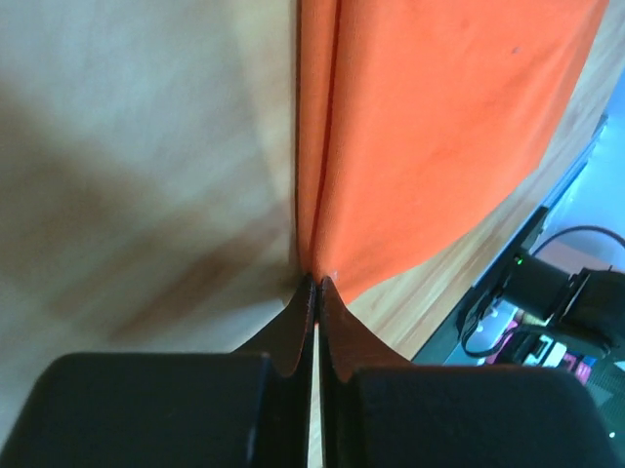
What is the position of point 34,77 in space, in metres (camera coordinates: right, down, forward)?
(-0.045, -0.025, 0.060)

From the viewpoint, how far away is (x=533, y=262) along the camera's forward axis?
0.428 metres

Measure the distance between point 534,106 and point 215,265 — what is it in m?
0.221

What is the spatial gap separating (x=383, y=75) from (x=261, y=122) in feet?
0.136

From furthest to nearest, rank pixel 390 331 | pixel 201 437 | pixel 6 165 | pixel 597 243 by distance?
pixel 597 243
pixel 390 331
pixel 6 165
pixel 201 437

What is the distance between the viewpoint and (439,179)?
0.594ft

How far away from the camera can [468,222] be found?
0.239 metres

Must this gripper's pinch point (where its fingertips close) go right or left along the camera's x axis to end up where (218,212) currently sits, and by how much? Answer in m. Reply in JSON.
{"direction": "left", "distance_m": 0.026}

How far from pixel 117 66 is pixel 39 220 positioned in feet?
0.105

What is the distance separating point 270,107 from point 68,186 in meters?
0.050

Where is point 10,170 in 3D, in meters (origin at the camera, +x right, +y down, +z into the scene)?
(-0.052, -0.011, 0.063)

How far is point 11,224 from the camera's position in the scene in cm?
6.7

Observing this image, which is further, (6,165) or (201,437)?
(6,165)

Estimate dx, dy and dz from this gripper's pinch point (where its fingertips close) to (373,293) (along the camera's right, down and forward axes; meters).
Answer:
(0.031, 0.011, 0.059)

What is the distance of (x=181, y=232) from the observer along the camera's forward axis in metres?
0.095

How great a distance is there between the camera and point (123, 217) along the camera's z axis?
0.082 m

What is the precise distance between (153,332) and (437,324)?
311 mm

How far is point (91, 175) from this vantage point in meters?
0.073

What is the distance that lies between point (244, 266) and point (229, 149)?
40 millimetres

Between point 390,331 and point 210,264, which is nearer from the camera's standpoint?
point 210,264

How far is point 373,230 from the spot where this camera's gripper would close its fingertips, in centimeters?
3.3

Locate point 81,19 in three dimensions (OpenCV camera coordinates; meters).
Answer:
(-0.039, -0.035, 0.061)

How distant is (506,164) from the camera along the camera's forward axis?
244 millimetres

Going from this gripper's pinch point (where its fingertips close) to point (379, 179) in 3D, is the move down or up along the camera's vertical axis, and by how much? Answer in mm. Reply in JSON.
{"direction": "up", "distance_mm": 42}

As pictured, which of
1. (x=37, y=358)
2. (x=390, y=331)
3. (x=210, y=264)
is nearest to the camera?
(x=37, y=358)

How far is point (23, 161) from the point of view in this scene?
6.4 centimetres
